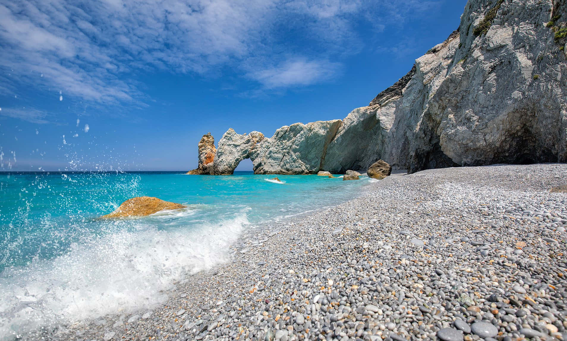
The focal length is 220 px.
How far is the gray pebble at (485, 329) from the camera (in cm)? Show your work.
Edges: (470, 327), (497, 331)
Physical size ≈ 26.7 cm
Apparent size = √((497 - 470)² + (331 - 327)²) = 27 px
Distance from the camera = focal length · physical size / apparent size = 220 · 26.7 / 27 = 217.6 cm
